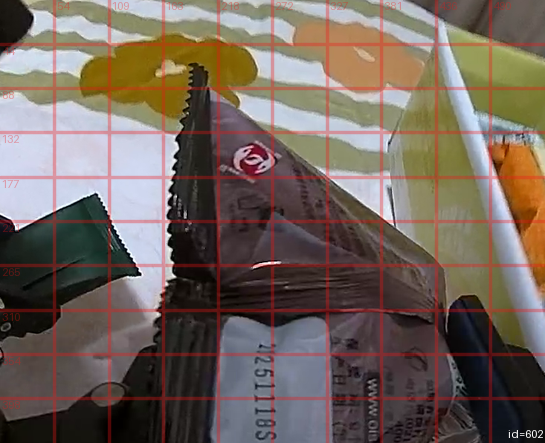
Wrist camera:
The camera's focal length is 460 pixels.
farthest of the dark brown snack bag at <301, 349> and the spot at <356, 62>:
The spot at <356, 62>
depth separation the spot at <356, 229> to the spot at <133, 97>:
528mm
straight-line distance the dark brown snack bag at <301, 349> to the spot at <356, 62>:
857mm
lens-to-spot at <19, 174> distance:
269mm
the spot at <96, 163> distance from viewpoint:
292mm
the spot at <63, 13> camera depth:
748mm
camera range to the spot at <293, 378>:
78mm
